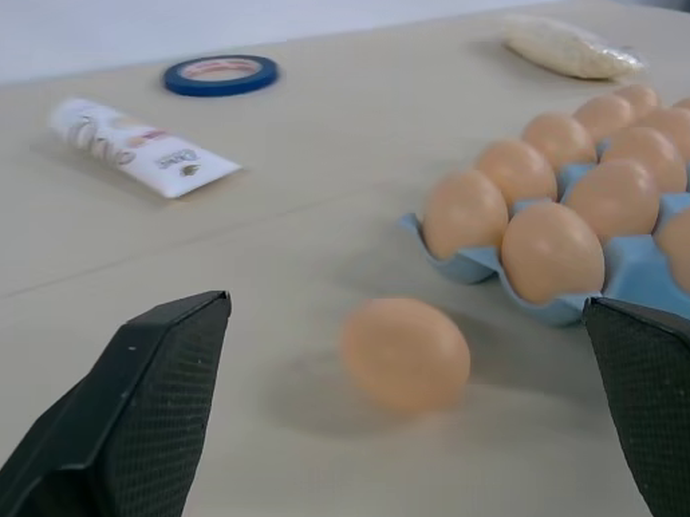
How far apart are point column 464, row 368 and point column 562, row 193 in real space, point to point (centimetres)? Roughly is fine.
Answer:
14
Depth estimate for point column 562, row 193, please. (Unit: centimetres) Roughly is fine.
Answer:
27
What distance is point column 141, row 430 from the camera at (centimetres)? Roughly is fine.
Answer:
6
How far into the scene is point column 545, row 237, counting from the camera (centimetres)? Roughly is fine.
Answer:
21
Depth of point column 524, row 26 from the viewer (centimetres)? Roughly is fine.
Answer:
58
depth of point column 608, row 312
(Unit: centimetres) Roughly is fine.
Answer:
9
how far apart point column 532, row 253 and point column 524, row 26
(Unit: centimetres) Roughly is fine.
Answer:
47
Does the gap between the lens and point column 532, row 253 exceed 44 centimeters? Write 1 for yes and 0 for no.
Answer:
0
